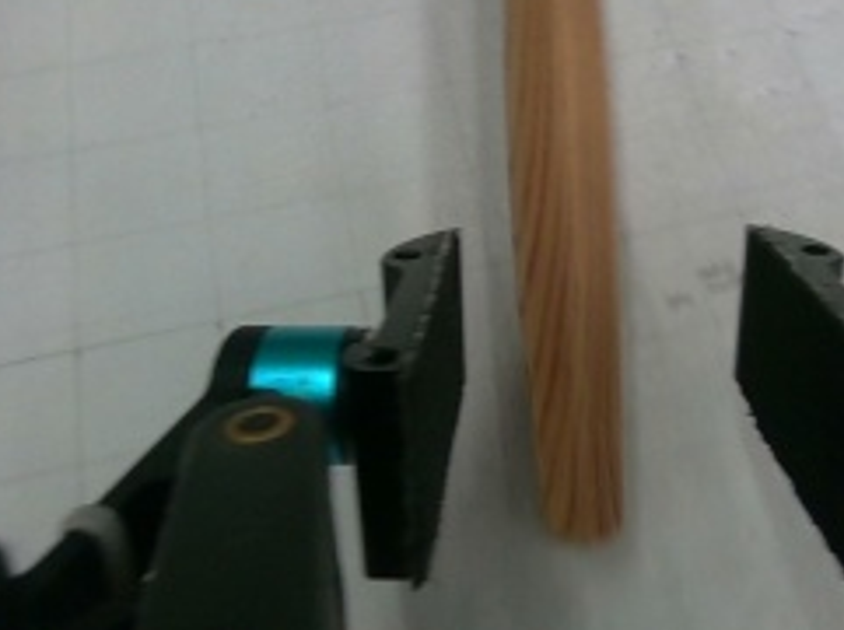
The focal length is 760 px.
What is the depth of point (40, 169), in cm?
13.7
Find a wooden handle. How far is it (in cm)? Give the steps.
Position in the image: (565, 204)
Edges: (512, 202), (613, 197)
Apparent span = √((613 − 512)² + (202 − 197)²) = 101 px
Real span ≈ 1.6 cm
Depth = focal length × real span ÷ apparent span = 760 × 1.6 ÷ 101 = 12.0 cm
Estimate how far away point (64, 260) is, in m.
0.131
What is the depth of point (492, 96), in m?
0.148
